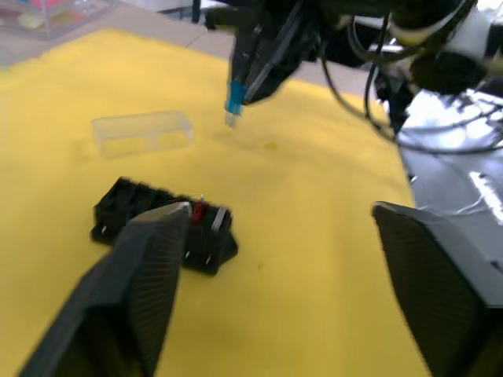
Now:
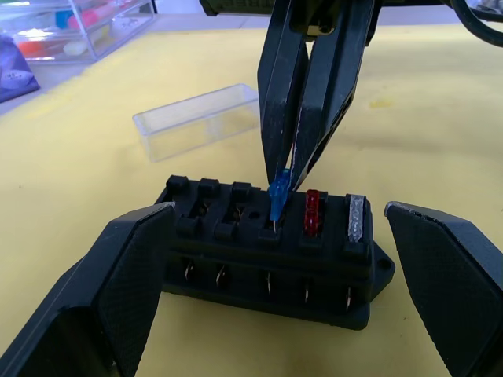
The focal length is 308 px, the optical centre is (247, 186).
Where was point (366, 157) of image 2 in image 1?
[248, 183]
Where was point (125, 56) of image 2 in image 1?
[83, 49]
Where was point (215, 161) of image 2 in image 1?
[149, 167]
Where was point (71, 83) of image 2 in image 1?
[29, 65]
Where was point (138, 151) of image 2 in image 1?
[92, 147]
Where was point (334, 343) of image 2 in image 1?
[197, 282]
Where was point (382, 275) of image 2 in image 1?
[230, 252]
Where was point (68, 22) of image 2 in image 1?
out of view
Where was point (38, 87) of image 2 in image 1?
out of view
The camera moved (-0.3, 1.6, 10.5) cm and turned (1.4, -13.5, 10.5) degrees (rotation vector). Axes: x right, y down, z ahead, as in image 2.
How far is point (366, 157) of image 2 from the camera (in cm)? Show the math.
Same point in image 1: (248, 183)
Lens distortion: small
With the camera's turn undone = (248, 183) rotated by (-1.4, 13.5, -10.5) degrees = (322, 184)
Parallax in x = 322 - 366 = -44 px
Pixels from centre = 322 - 247 = 75 px
Depth = (focal length * move right - pixels from centre * move ahead) / parallax = (308 * (-0.3) - 75 * 10.5) / (-44) = (-92.4 - 787.5) / (-44) = -879.9 / (-44) = 20.0 cm
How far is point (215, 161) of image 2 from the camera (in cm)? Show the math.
Same point in image 1: (149, 167)
Lens distortion: small
With the camera's turn undone = (149, 167) rotated by (-1.4, 13.5, -10.5) degrees = (223, 186)
Parallax in y = 186 - 161 = 25 px
Pixels from centre = 186 - 186 = 0 px
Depth = (focal length * move down - pixels from centre * move ahead) / parallax = (308 * 1.6 - 0 * 10.5) / 25 = (492.8 - 0) / 25 = 492.8 / 25 = 19.7 cm
